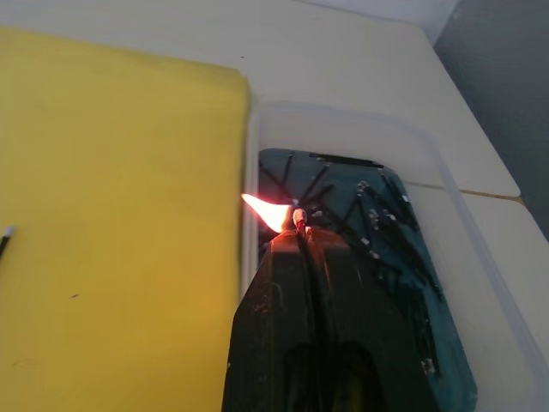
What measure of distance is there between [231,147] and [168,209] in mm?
79

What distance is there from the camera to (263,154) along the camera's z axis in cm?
26.3

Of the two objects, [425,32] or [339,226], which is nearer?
[339,226]

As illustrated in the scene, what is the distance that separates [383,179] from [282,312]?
248 mm

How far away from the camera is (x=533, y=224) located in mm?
317

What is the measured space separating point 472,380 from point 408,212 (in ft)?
0.410

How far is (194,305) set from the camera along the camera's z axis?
7.45 inches

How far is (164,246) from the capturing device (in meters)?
0.208

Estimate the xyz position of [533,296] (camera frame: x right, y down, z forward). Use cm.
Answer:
(20.5, 7.4, 25.7)

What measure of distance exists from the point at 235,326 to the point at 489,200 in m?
0.340

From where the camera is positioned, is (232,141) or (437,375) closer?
(437,375)

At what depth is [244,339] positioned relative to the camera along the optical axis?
6.1 cm

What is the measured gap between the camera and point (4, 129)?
0.781 feet

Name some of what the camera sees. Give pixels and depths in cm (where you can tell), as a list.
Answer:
- burning match (298, 216): 10.9 cm
- clear tray (360, 130)

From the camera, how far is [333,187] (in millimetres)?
268

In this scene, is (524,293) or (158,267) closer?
(158,267)

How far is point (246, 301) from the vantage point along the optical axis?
69 millimetres

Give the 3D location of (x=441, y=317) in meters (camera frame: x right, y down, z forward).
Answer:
(0.111, 0.076, 0.217)
